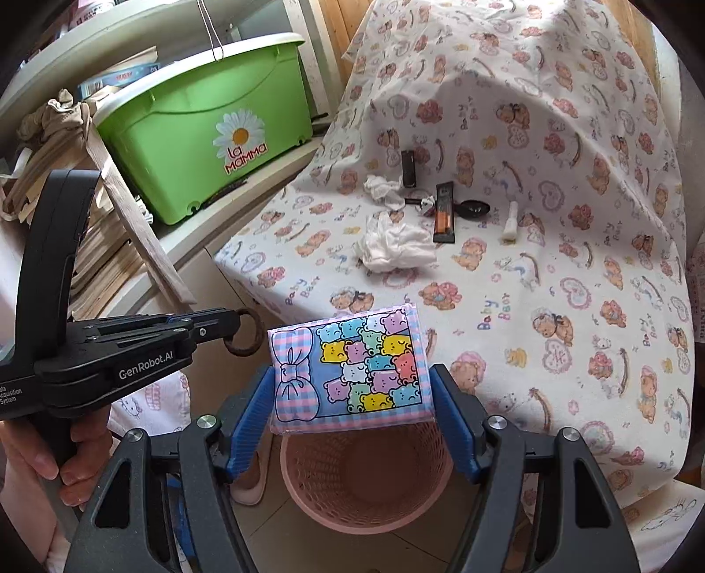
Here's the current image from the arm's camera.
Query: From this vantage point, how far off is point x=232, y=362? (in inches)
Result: 21.2
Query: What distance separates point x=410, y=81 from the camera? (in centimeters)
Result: 25.1
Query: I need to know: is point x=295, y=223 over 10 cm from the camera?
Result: Yes.
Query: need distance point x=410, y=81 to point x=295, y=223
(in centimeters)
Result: 24.0
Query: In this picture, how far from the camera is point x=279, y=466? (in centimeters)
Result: 51.1
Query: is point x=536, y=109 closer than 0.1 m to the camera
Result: No.
